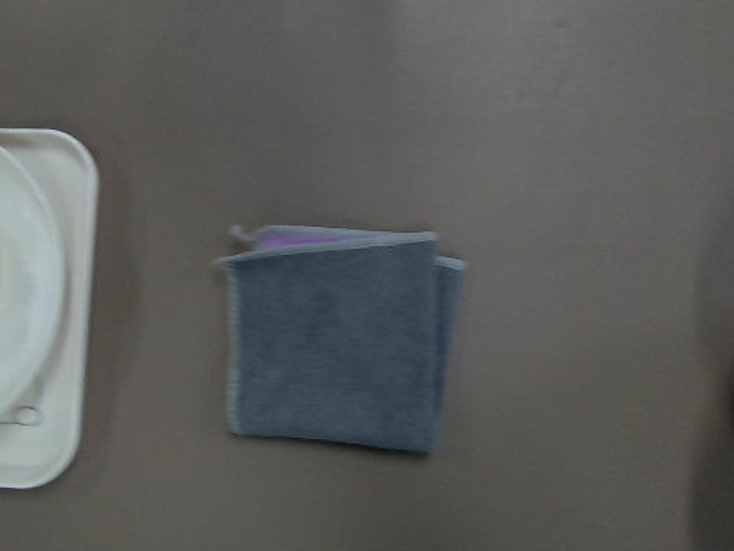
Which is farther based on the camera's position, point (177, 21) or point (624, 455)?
point (177, 21)

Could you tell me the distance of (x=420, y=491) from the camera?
1.313ft

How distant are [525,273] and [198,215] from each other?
0.20 m

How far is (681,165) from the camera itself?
42.4 centimetres

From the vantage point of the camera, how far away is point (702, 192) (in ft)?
1.39

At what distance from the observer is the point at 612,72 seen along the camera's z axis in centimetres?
43.4

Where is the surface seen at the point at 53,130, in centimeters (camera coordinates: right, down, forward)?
(-20.1, -9.3, 43.3)

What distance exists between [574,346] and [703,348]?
3.07 inches

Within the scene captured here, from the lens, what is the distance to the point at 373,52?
438mm

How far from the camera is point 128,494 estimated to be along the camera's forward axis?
0.40 metres

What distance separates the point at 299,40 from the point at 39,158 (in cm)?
18.1

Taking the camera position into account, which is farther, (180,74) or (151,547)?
(180,74)

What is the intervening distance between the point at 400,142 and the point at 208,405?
200 millimetres

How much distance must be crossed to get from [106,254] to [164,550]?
0.608ft

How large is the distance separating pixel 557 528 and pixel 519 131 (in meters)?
0.24

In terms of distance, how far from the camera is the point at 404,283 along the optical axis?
407mm

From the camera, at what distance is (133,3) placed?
0.44 meters

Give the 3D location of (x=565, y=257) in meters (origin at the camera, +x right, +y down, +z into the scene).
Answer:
(0.118, -0.011, 0.412)

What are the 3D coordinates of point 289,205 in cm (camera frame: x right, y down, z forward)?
(-4.8, -4.3, 41.9)

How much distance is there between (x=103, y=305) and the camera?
41.9cm

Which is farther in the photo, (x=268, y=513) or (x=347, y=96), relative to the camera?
(x=347, y=96)
